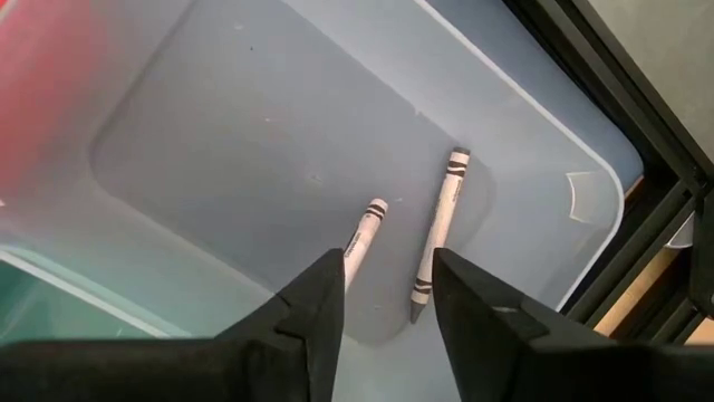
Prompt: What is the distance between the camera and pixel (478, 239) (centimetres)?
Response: 18.5

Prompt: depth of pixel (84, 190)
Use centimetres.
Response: 14.7

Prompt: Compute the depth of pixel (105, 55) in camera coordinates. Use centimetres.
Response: 13.5

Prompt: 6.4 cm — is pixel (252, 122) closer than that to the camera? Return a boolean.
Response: False

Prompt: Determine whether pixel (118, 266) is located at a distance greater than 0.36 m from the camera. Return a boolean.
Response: False

